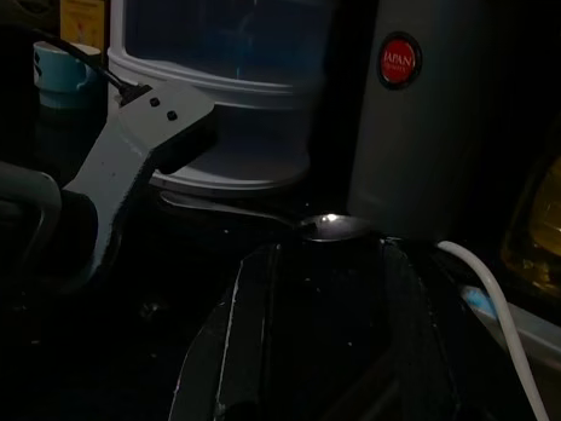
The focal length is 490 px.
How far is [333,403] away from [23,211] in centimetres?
18.4

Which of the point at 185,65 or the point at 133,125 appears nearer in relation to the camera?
the point at 133,125

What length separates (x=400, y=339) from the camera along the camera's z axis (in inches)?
3.68

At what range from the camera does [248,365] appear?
0.238 feet

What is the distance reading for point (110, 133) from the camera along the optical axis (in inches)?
10.13

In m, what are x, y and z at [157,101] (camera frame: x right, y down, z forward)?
(-0.067, -0.060, 0.266)

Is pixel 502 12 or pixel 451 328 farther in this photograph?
pixel 502 12

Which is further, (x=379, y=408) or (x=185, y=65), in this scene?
(x=185, y=65)

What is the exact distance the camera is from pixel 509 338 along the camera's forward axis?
37.8cm

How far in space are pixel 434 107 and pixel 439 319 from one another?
336mm

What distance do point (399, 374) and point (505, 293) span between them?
36.9 cm

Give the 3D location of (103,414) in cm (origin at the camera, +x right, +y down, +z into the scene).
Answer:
(-8.2, 9.4, 23.2)

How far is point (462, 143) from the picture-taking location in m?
0.399

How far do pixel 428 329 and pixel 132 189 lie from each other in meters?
0.195

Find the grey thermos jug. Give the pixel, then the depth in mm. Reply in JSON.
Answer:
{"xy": [438, 82], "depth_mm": 377}

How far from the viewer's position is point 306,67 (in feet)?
1.675

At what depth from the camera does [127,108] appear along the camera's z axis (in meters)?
0.261

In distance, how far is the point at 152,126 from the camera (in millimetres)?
252
